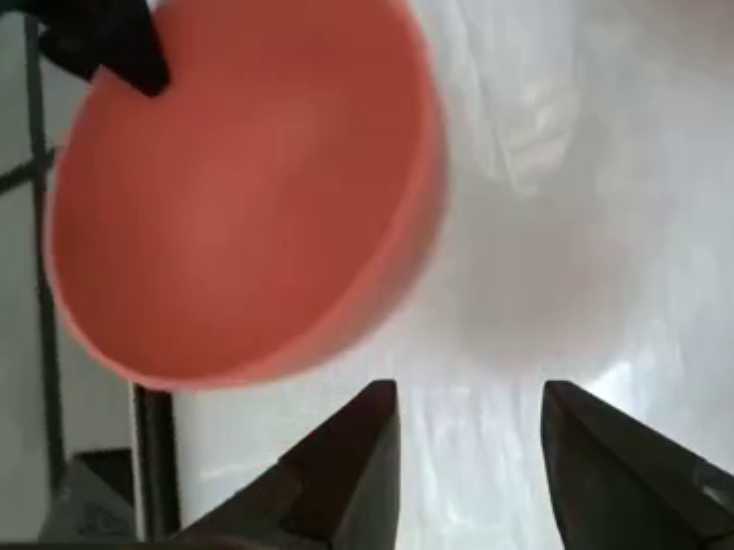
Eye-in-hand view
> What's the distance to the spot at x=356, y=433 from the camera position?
8.3 cm
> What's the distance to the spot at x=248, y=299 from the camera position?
24.7 cm
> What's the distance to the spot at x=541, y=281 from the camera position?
34.2 cm
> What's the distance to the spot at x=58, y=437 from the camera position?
194.9 cm
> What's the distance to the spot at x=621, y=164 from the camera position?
33.1 cm
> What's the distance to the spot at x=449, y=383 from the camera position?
36.0 cm
